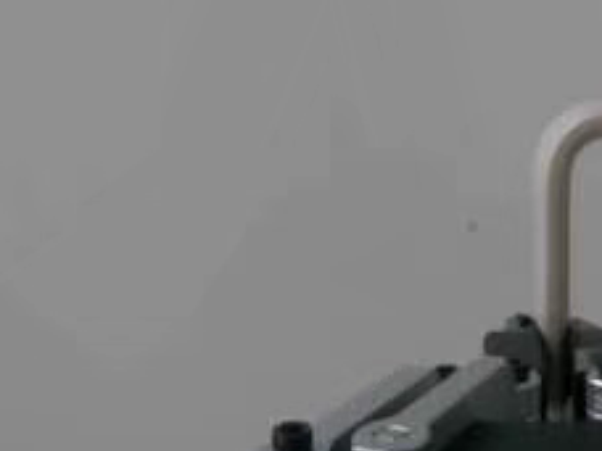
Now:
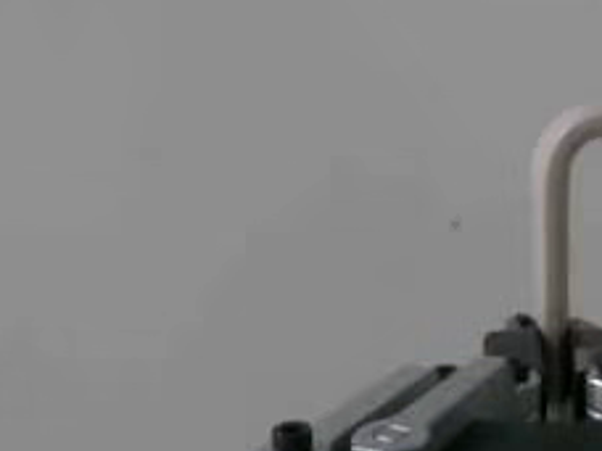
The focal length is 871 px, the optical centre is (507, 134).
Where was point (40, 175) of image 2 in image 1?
[65, 117]
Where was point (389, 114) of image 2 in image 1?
[423, 109]
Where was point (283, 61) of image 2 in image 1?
[326, 42]
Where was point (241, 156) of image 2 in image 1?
[270, 129]
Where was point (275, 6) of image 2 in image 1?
out of view
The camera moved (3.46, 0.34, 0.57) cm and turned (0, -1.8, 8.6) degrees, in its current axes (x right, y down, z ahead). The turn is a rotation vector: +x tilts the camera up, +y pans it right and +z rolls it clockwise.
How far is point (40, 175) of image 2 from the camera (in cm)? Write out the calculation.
Match in image 1: (65, 117)
Lens distortion: small
With the camera's turn undone = (65, 117) rotated by (0, 1.8, -8.6) degrees = (101, 181)
Shift in x = 101 - 40 = 61 px
Pixels from centre = 101 - 507 = -406 px
Depth = (focal length * move right - pixels from centre * move ahead) / shift = (871 * 3.46 - (-406) * 0.57) / 61 = (3013.66 - (-231.42)) / 61 = 3245.08 / 61 = 53.2 cm
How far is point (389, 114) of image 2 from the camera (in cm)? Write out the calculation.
Match in image 1: (423, 109)
Lens distortion: small
With the camera's turn undone = (423, 109) rotated by (0, 1.8, -8.6) degrees = (448, 120)
Shift in x = 448 - 389 = 59 px
Pixels from centre = 448 - 507 = -59 px
Depth = (focal length * move right - pixels from centre * move ahead) / shift = (871 * 3.46 - (-59) * 0.57) / 59 = (3013.66 - (-33.63)) / 59 = 3047.29 / 59 = 51.6 cm
